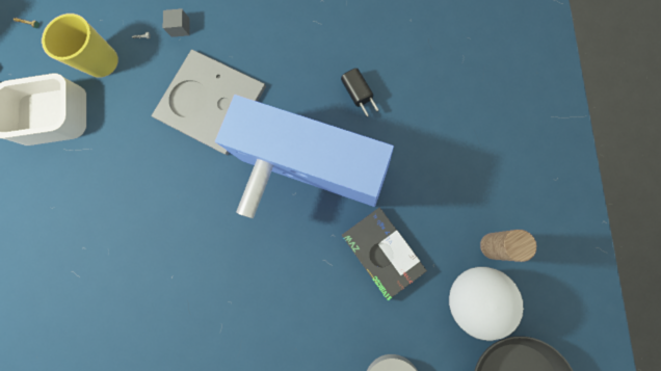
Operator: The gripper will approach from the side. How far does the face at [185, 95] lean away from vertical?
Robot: 90 degrees
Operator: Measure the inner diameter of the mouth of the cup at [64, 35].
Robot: 2.0 in
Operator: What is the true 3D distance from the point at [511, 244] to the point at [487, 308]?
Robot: 2.4 in
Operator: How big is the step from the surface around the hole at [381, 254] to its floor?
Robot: 0.2 in
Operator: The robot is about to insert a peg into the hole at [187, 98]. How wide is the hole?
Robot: 1.9 in
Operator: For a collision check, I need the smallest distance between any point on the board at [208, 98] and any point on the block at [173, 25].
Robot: 0.9 in
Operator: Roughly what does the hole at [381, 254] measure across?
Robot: 1.0 in
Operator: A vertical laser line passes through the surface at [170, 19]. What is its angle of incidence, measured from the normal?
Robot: 0 degrees
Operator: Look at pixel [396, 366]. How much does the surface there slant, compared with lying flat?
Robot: 1 degree
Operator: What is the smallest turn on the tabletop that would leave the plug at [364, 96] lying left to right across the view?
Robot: 62 degrees
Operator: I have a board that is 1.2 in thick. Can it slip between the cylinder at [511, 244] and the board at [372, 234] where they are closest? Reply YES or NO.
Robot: YES
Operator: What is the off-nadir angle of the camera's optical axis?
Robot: 10 degrees
